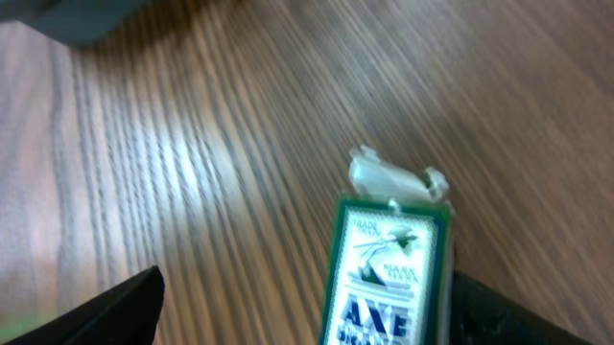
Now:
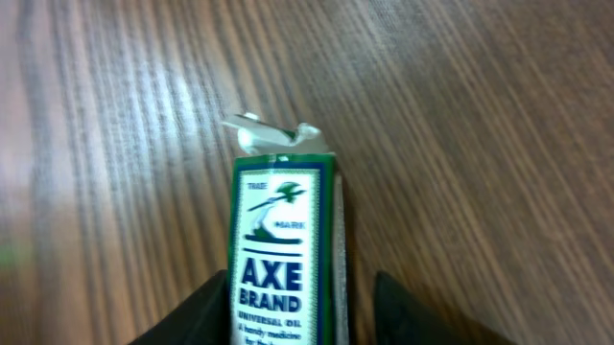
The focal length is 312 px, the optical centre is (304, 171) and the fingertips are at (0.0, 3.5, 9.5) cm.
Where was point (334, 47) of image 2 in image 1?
[318, 128]
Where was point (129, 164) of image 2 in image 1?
[143, 239]
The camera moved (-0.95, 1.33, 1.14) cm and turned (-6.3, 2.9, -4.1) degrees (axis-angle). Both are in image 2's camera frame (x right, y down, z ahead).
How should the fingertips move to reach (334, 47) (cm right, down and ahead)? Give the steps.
Match in image 1: (318, 128)
Lens distortion: small
With the camera's turn undone = (318, 128) rotated by (6.3, -2.9, 4.1) degrees = (307, 93)
Parallax in y = 93 - 47 = 46 px
Pixels from centre = 93 - 171 = -78 px
Depth = (focal length * move down - pixels from centre * move ahead) / parallax = (312 * 1.33 - (-78) * 1.14) / 46 = (414.96 - (-88.92)) / 46 = 503.88 / 46 = 11.0 cm
Right of the camera = (x - centre x) * depth / focal length = (334 - 304) * 11.0 / 312 = 1.1 cm
Down from the camera = (y - centre y) * depth / focal length = (47 - 171) * 11.0 / 312 = -4.4 cm
From the fingertips = (right, down, depth) - fingertips = (1.1, -4.4, 11.0) - (0.0, 3.5, 9.5) = (1.1, -7.9, 1.5) cm
Between the fingers? no
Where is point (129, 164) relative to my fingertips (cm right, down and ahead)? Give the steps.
Match in image 1: (143, 239)
Lens distortion: small
With the camera's turn undone = (143, 239) rotated by (6.3, -2.9, 4.1) degrees = (122, 193)
Parallax in y = 193 - 164 = 29 px
Pixels from centre = 193 - 171 = 22 px
Depth = (focal length * move down - pixels from centre * move ahead) / parallax = (312 * 1.33 - 22 * 1.14) / 29 = (414.96 - 25.08) / 29 = 389.88 / 29 = 13.4 cm
Right of the camera = (x - centre x) * depth / focal length = (129 - 304) * 13.4 / 312 = -7.5 cm
Down from the camera = (y - centre y) * depth / focal length = (164 - 171) * 13.4 / 312 = -0.3 cm
From the fingertips = (right, down, depth) - fingertips = (-7.5, -0.3, 13.4) - (0.0, 3.5, 9.5) = (-7.5, -3.8, 3.9) cm
Between the fingers? no
